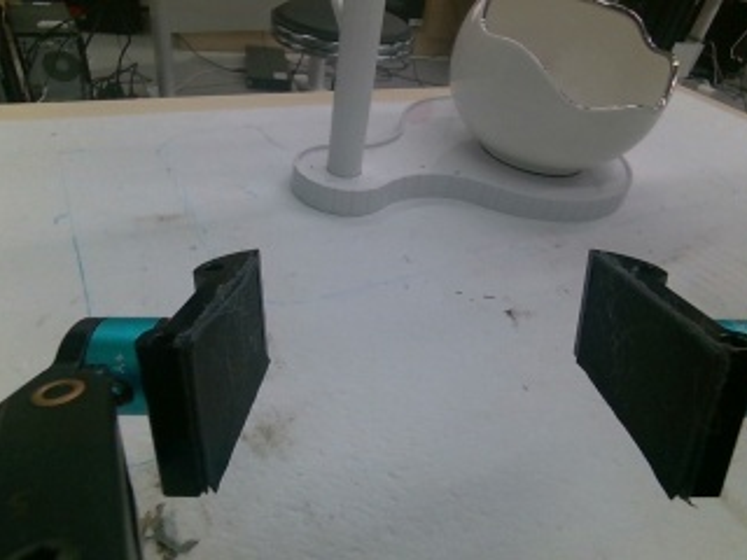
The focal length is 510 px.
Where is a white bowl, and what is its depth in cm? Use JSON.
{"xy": [561, 99], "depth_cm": 27.1}
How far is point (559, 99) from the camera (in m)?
0.27
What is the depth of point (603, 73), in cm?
34.5
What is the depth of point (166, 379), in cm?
7.1
